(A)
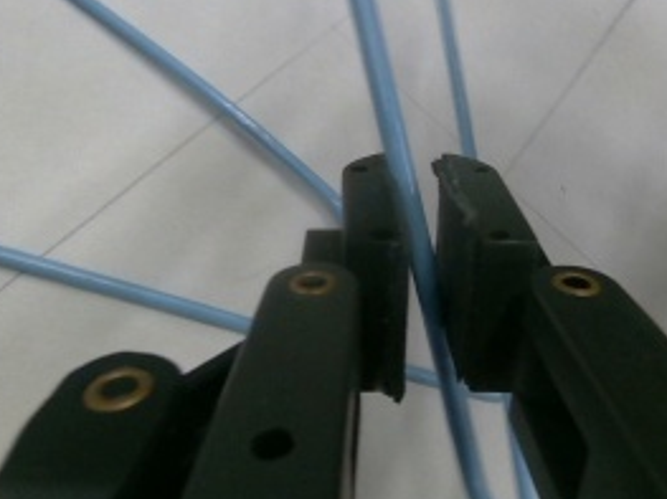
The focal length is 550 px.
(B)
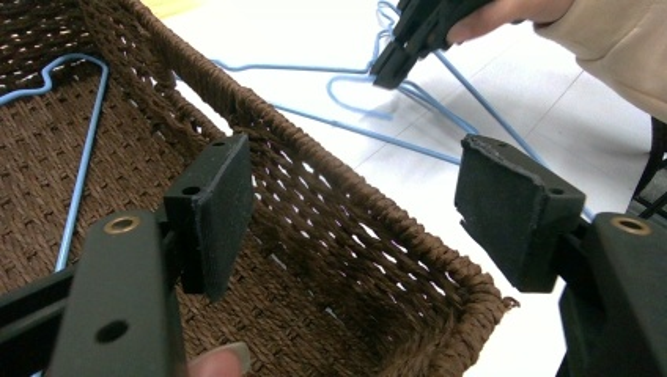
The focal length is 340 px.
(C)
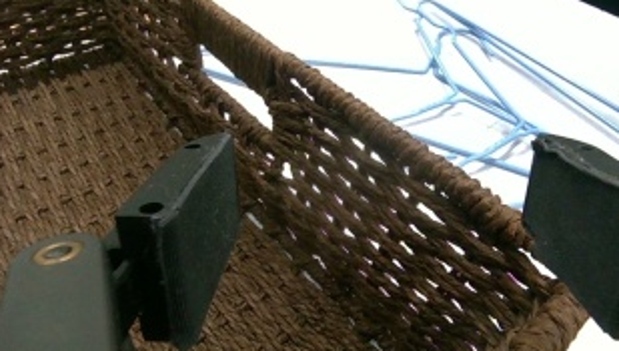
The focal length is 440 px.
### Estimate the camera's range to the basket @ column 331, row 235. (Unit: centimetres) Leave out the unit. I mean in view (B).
17.2

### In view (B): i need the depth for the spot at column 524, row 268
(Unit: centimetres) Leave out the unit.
8.4

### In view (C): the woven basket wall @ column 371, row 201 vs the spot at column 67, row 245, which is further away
woven basket wall @ column 371, row 201

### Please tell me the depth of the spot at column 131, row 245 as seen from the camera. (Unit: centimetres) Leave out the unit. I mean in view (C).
7.8

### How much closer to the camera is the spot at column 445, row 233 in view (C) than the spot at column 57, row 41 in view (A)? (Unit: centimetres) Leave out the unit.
3.6

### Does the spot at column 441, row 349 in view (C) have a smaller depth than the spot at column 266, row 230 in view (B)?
yes

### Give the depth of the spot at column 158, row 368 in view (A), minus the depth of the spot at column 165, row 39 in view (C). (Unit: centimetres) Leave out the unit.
-21.8

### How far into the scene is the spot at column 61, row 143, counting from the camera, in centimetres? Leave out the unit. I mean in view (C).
30.6

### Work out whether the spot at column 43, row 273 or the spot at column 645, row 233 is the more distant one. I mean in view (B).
spot at column 43, row 273

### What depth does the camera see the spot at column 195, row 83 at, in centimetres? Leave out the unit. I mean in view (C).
27.3

